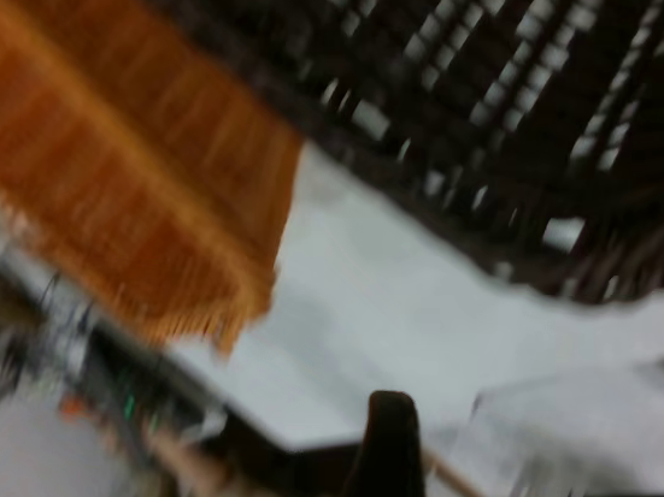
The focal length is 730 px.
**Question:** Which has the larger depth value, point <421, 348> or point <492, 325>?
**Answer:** point <421, 348>

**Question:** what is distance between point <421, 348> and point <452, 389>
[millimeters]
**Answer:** 41

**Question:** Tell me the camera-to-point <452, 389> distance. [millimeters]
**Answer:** 491

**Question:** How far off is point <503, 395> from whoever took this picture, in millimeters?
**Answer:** 456

